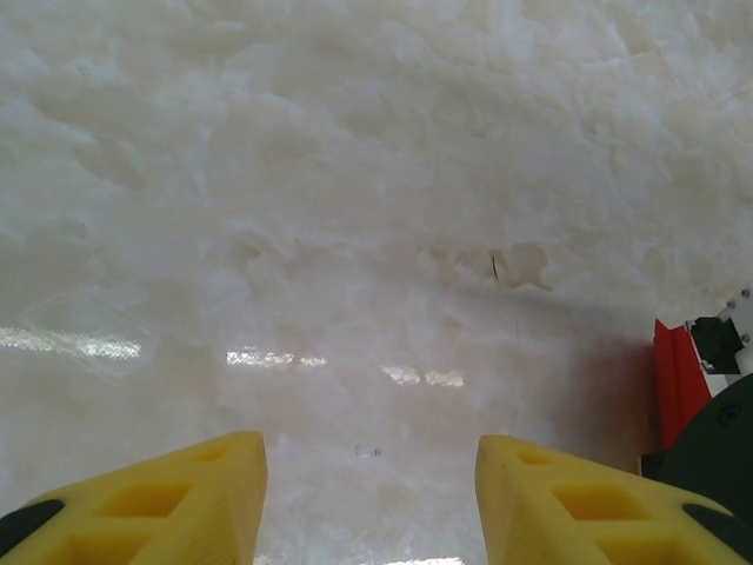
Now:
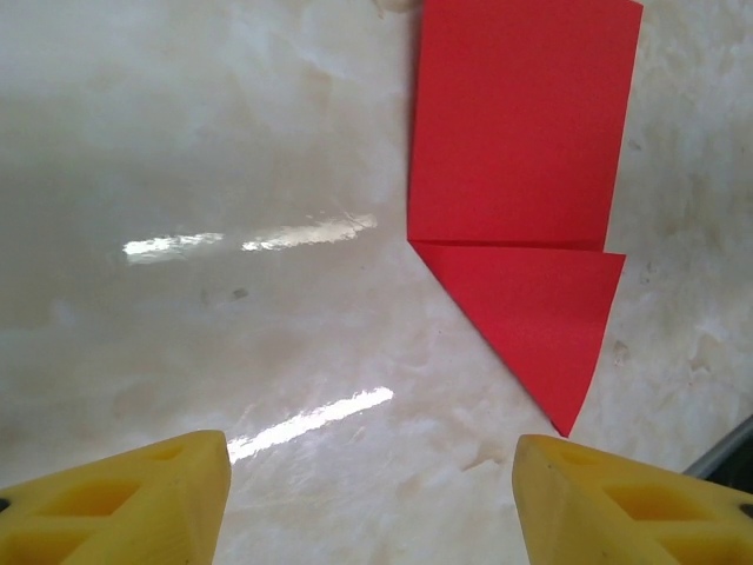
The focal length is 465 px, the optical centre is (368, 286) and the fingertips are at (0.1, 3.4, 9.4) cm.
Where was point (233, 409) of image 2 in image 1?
[355, 529]
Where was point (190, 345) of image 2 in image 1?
[340, 478]
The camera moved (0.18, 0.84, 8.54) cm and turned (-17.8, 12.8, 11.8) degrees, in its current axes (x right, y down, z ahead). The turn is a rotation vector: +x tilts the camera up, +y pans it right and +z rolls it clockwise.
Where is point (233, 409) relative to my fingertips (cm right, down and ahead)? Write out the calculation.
Same point in image 1: (355, 529)
Lens distortion: small
Without the rotation = (355, 529) rotated by (17.8, -12.8, -11.8) degrees = (288, 378)
Parallax in x = 288 - 233 = 55 px
Pixels from centre = 288 - 368 = -80 px
Depth = (focal length * move right - pixels from centre * move ahead) / parallax = (465 * 0.18 - (-80) * 8.54) / 55 = (83.7 - (-683.2)) / 55 = 766.9 / 55 = 13.9 cm
Right of the camera = (x - centre x) * depth / focal length = (233 - 368) * 13.9 / 465 = -4.0 cm
Down from the camera = (y - centre y) * depth / focal length = (409 - 286) * 13.9 / 465 = 3.7 cm
Offset = (right, down, depth) - fingertips = (-4.0, 3.7, 13.9) - (0.1, 3.4, 9.4) = (-4.1, 0.3, 4.5) cm
Between the fingers? no
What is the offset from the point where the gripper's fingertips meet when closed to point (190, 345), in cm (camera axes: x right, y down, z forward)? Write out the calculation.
Same point in image 1: (340, 478)
Lens distortion: small
Without the rotation = (340, 478) rotated by (17.8, -12.8, -11.8) degrees = (263, 339)
Parallax in x = 263 - 190 = 73 px
Pixels from centre = 263 - 368 = -105 px
Depth = (focal length * move right - pixels from centre * move ahead) / parallax = (465 * 0.18 - (-105) * 8.54) / 73 = (83.7 - (-896.7)) / 73 = 980.4 / 73 = 13.4 cm
Right of the camera = (x - centre x) * depth / focal length = (190 - 368) * 13.4 / 465 = -5.1 cm
Down from the camera = (y - centre y) * depth / focal length = (345 - 286) * 13.4 / 465 = 1.7 cm
Offset = (right, down, depth) - fingertips = (-5.1, 1.7, 13.4) - (0.1, 3.4, 9.4) = (-5.2, -1.7, 4.0) cm
Between the fingers? no
